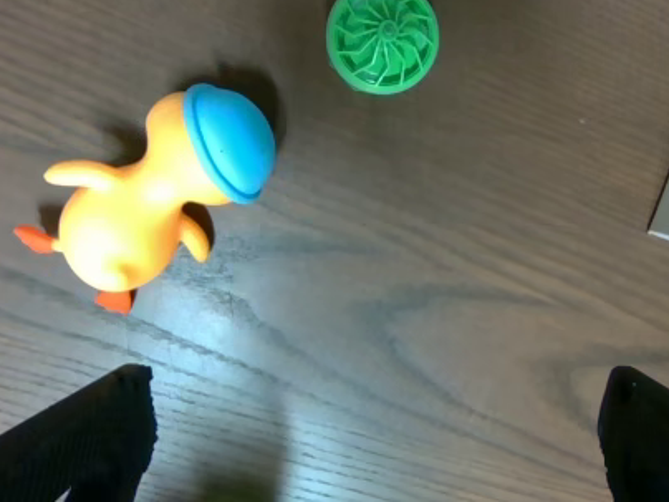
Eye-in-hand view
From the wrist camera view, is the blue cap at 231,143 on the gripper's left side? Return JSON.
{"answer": true}
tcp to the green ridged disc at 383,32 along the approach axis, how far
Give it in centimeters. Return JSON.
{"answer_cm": 17.7}
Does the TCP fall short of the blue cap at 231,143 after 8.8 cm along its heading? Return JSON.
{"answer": true}
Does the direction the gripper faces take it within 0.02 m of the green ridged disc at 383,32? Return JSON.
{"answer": false}
